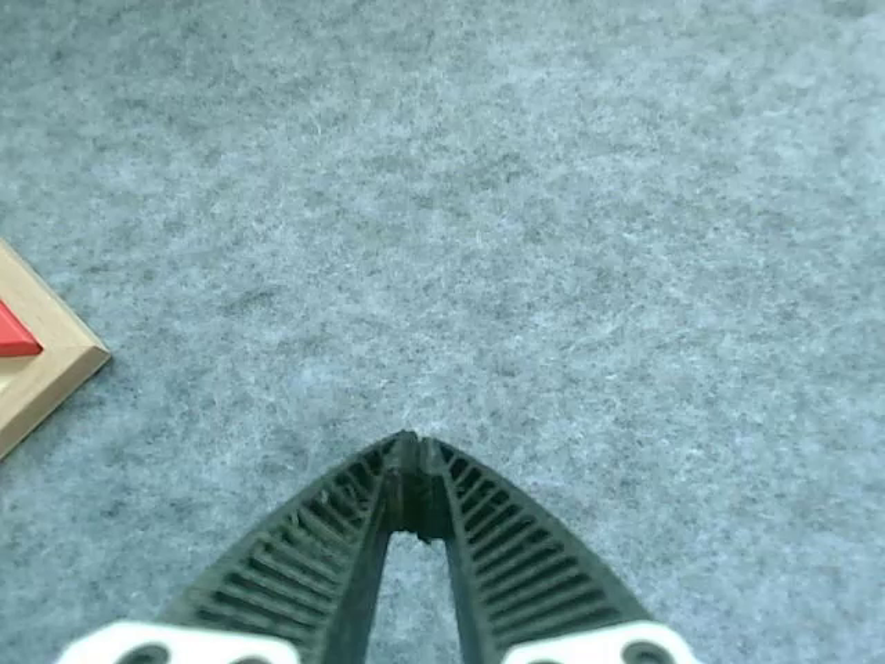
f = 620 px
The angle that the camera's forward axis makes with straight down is 22°.
